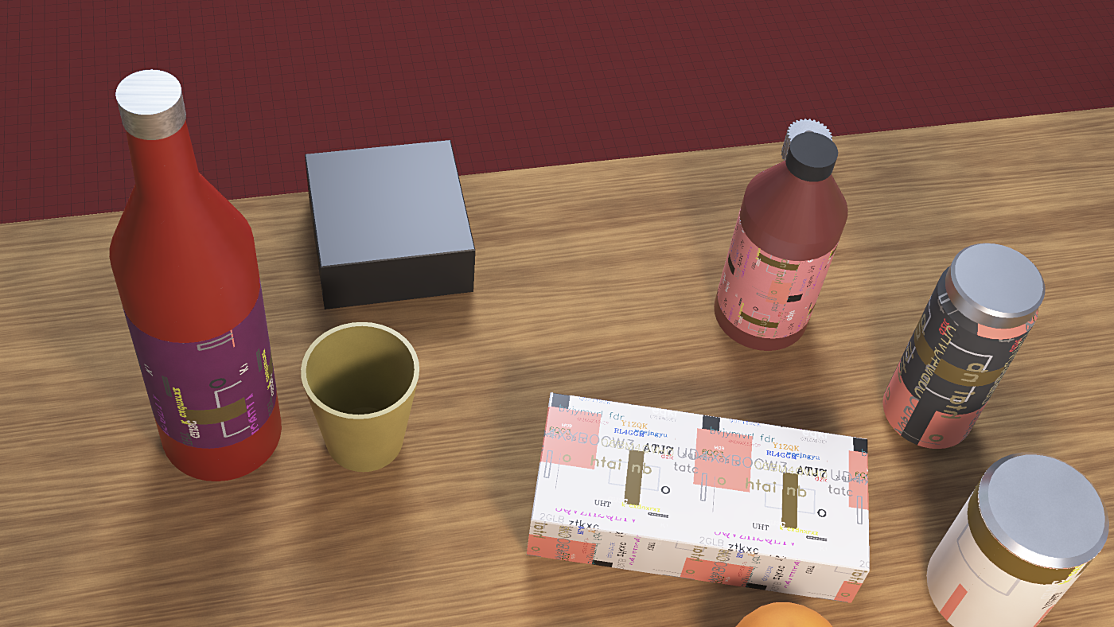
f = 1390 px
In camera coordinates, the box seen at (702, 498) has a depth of 84cm.
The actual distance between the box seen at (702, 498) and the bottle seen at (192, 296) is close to 33cm.
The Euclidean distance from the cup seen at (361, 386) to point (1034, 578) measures 42cm.
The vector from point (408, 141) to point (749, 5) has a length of 69cm.
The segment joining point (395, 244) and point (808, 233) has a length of 28cm.
